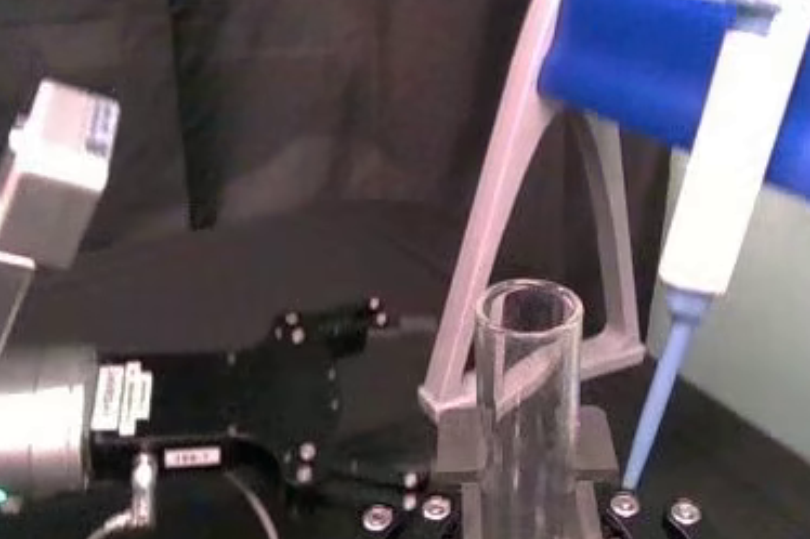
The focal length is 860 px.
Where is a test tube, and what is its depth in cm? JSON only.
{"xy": [518, 479], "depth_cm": 13.8}
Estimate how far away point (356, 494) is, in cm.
33.4
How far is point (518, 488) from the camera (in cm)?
13.8
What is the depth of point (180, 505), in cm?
44.8
